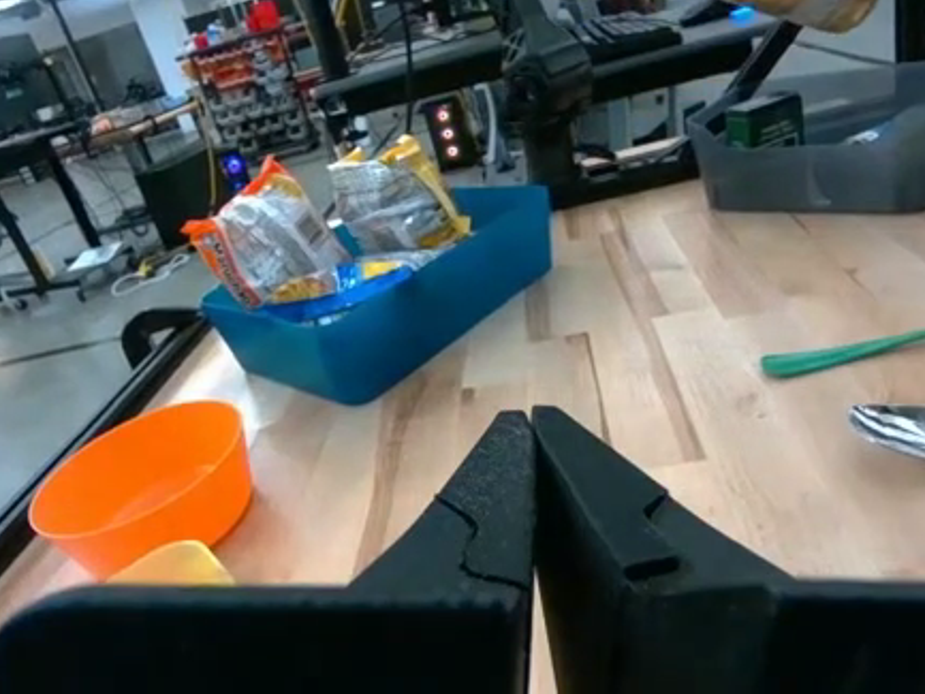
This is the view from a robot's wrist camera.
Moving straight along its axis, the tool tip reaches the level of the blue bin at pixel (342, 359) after three hundred twenty-five millimetres.
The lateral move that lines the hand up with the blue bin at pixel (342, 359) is ninety millimetres left.
